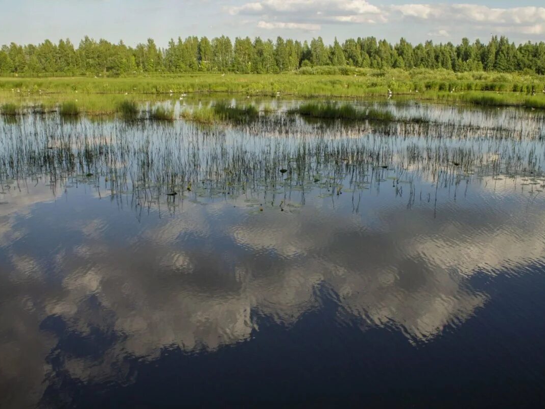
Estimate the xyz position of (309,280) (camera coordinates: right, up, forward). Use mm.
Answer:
(430, -885, 5171)

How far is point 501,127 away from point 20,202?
52.1 feet

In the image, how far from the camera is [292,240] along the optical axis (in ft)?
20.8

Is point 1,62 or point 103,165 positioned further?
point 1,62

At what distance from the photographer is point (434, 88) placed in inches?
1491

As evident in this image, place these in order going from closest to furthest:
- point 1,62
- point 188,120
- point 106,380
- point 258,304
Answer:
point 106,380
point 258,304
point 188,120
point 1,62

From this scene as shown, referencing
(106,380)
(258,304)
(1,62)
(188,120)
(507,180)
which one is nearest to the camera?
(106,380)

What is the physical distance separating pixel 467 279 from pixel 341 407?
2.68m

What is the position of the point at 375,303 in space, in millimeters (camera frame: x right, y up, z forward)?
(1092, -1051, 4703)

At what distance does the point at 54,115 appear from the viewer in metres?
18.9

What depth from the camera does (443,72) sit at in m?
55.4

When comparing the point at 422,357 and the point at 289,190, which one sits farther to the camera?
the point at 289,190

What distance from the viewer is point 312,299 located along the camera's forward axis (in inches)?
187

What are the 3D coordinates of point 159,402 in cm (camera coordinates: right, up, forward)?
(-84, -148, 333)

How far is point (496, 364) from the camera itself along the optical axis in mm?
3751

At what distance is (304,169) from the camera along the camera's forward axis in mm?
10039

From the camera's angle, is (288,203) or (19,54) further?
(19,54)

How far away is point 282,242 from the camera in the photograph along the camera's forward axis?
20.5 feet

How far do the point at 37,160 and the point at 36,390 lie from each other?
27.5ft

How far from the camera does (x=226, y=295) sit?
189 inches

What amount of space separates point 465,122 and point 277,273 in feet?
50.5

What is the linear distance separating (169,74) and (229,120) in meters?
43.8

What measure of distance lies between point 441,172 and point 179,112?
1376 centimetres
